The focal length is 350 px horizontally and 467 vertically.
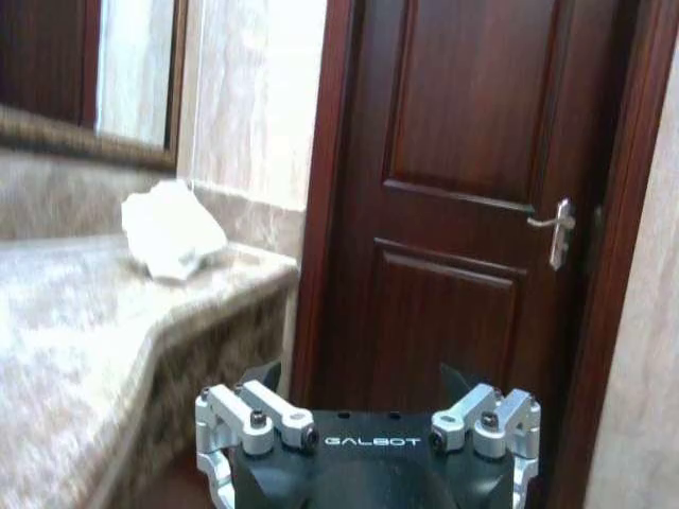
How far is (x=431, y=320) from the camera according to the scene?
1.030 m

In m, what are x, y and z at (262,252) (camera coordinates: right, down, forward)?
(-0.237, -0.011, 1.000)

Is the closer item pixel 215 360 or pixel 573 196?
pixel 215 360

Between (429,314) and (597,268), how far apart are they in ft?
1.403

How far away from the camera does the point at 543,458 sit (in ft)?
2.997

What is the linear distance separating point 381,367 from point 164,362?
67.3cm

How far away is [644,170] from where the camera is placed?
0.810 metres

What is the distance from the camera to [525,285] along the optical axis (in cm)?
97.6

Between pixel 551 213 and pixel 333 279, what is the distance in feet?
2.050

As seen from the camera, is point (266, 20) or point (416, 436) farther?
point (266, 20)

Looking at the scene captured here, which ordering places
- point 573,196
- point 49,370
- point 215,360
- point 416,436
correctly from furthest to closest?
point 573,196, point 215,360, point 49,370, point 416,436

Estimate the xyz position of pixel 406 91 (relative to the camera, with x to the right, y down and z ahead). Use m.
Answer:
(0.182, -0.366, 1.016)

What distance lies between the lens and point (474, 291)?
3.292ft

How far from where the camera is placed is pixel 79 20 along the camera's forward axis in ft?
3.568

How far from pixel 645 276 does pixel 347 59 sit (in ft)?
2.790

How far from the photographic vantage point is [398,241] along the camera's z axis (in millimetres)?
1038

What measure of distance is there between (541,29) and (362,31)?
1.611ft

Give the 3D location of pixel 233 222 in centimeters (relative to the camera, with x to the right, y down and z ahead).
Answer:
(-32.5, -7.9, 101.6)

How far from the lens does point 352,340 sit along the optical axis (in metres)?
1.077

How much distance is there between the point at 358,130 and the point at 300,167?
7.80 inches

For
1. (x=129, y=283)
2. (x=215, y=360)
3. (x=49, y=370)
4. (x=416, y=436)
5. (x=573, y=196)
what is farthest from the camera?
(x=573, y=196)

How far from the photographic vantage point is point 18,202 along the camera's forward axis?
0.601 metres

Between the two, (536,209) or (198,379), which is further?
(536,209)
